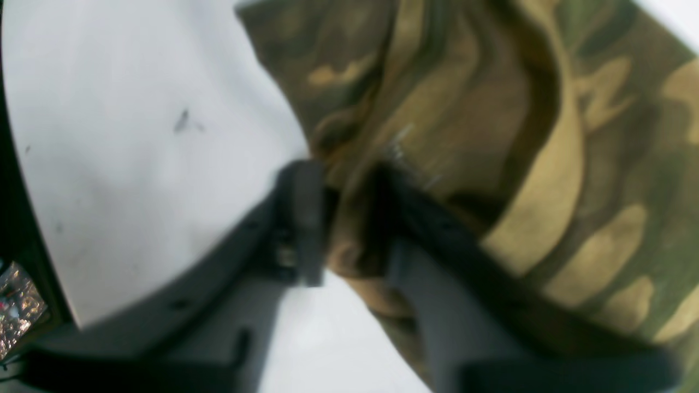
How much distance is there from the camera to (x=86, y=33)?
168 millimetres

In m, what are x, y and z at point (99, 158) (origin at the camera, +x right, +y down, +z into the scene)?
(-0.135, -0.021, 0.160)

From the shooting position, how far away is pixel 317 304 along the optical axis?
0.148 m

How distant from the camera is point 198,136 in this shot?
0.520ft

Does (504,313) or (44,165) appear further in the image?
(44,165)

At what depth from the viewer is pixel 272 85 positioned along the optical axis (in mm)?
154

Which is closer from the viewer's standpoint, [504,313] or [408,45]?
[504,313]

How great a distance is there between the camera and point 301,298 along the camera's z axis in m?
0.149

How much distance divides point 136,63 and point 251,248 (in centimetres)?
15.6

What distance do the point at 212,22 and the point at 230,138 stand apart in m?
0.065

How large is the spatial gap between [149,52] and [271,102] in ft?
0.252

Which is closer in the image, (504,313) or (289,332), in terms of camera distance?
(504,313)

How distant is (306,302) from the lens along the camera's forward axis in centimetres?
14.9

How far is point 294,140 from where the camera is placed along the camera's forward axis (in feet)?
0.508

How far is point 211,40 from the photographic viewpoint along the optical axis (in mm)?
161

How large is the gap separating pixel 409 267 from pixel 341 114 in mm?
72

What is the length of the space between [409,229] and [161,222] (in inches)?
5.31

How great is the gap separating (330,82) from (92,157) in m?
0.138

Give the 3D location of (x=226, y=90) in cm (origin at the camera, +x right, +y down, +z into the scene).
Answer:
(-6.6, -5.7, 15.9)

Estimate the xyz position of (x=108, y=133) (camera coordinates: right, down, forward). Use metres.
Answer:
(-0.131, -0.034, 0.161)

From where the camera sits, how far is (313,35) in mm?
139
